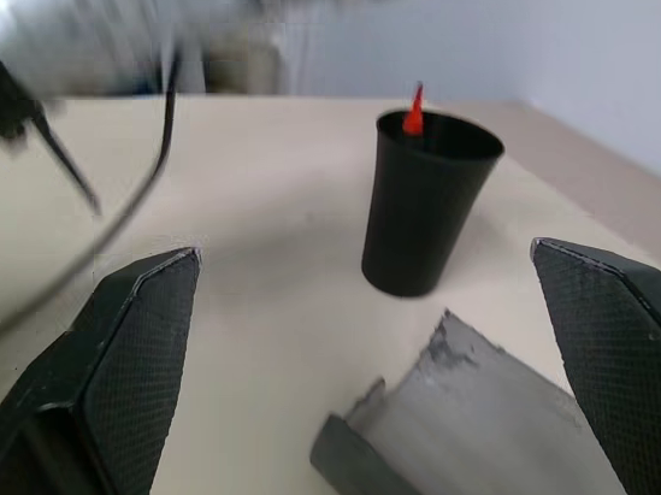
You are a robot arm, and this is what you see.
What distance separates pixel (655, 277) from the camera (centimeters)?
approximately 7.4 centimeters
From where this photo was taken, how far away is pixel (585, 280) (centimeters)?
approximately 8.4 centimeters
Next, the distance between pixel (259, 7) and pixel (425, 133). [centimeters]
approximately 15.5 centimeters
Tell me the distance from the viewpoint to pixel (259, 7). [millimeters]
approximately 188 millimeters
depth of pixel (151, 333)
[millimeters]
approximately 75 millimeters
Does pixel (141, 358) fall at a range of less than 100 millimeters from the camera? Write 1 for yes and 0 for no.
1
